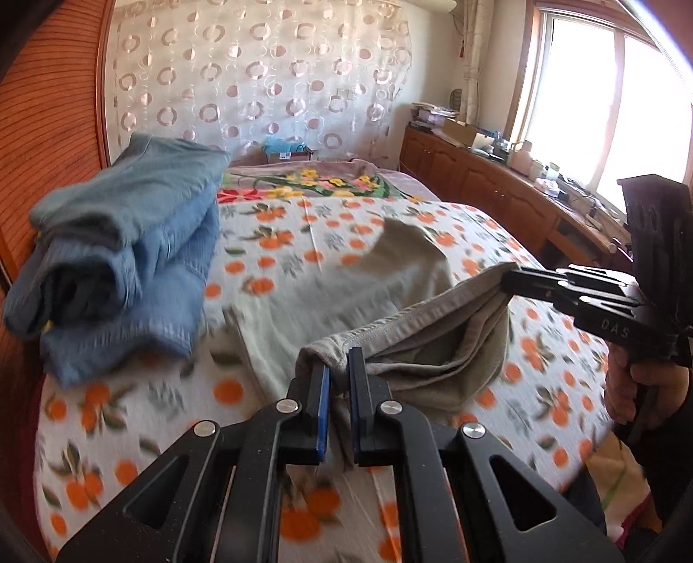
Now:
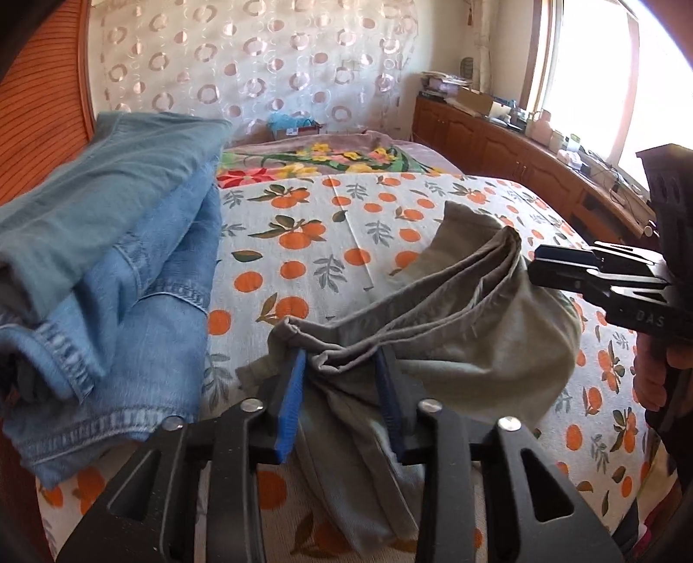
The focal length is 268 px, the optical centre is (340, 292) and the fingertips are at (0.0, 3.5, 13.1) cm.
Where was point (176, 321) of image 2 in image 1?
[186, 282]
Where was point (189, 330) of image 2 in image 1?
[194, 289]
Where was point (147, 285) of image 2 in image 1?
[172, 254]
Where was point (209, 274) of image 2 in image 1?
[209, 259]
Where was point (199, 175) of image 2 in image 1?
[208, 191]
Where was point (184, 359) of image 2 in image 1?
[189, 304]
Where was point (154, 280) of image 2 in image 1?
[175, 253]
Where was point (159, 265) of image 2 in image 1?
[179, 245]
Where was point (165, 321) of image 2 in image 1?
[180, 280]
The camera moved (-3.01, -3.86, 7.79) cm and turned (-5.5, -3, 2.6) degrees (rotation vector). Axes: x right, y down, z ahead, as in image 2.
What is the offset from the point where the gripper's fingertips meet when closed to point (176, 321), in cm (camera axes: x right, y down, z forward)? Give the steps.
Same point in image 1: (186, 282)
Lens distortion: too large to triangulate
Depth by eye ~ 12.3 cm
Right of the camera ~ -8.7 cm
Down from the camera ~ 1.6 cm
From the fingertips = (right, down, depth) - fingertips = (-8.7, 1.6, 12.3) - (0.0, 3.5, 13.1) = (-8.7, -1.9, -0.8) cm
Between the fingers? no
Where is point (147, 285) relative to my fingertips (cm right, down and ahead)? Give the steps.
Same point in image 1: (172, 254)
Lens distortion: too large to triangulate
Depth by eye ~ 11.1 cm
Right of the camera ~ -9.9 cm
Down from the camera ~ -0.4 cm
From the fingertips = (right, down, depth) - fingertips = (-9.9, -0.4, 11.1) - (0.0, 3.5, 13.1) = (-9.9, -3.9, -2.0) cm
Between the fingers? no
